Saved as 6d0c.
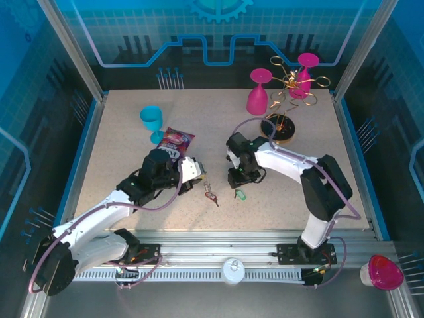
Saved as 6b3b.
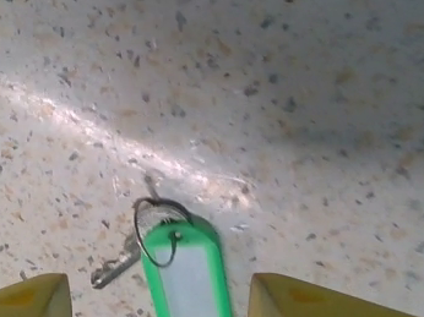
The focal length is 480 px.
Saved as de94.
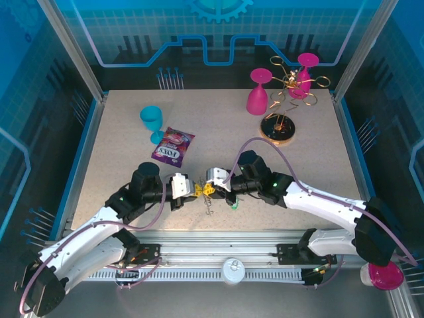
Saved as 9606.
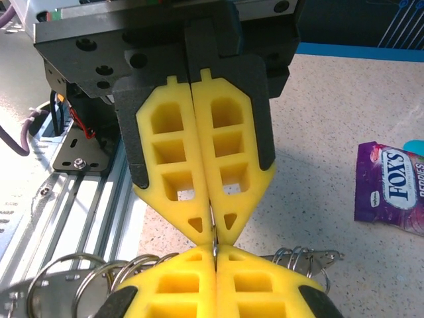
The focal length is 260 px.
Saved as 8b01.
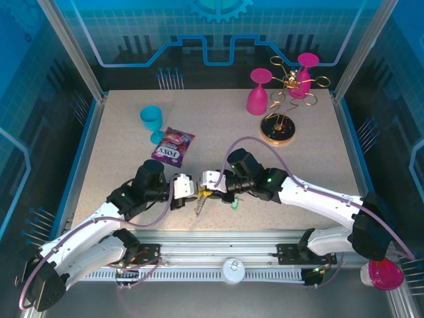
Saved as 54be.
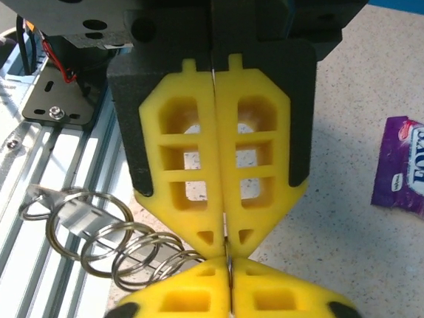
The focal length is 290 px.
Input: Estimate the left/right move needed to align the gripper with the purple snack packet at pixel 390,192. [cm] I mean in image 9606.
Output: Right 21.5 cm
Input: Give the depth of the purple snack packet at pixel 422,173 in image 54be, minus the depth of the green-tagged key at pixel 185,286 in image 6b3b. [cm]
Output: 17.5 cm
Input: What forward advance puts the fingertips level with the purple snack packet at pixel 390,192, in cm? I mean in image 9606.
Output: About 19.8 cm
